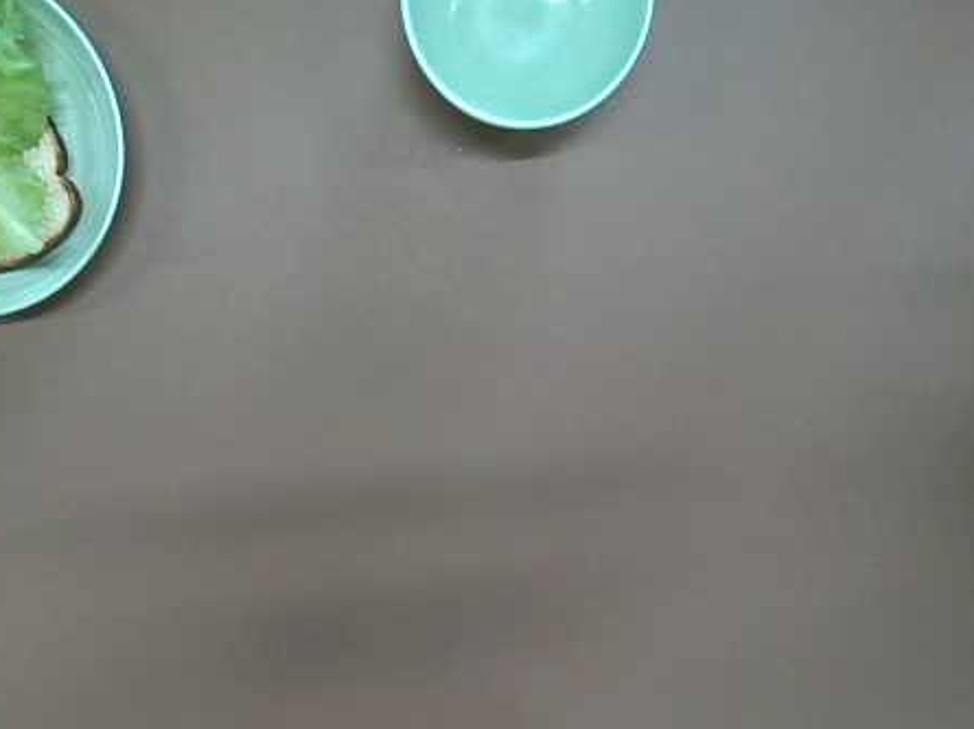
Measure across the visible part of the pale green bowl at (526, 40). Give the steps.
Physical size ≈ 12.6 cm
Opposite edges: (410, 43), (642, 43)
Size in pixels = 642 - 410 = 232 px
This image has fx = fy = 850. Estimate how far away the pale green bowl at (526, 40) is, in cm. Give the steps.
Distance from the camera = focal length × physical size / size in pixels = 850 × 12.6 / 232 = 46.2 cm
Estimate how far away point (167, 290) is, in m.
0.528
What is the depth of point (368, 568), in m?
0.564
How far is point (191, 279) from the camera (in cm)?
52.7
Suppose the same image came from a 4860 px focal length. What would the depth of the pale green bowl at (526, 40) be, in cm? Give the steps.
Distance from the camera = focal length × physical size / size in pixels = 4860 × 12.6 / 232 = 263.9 cm
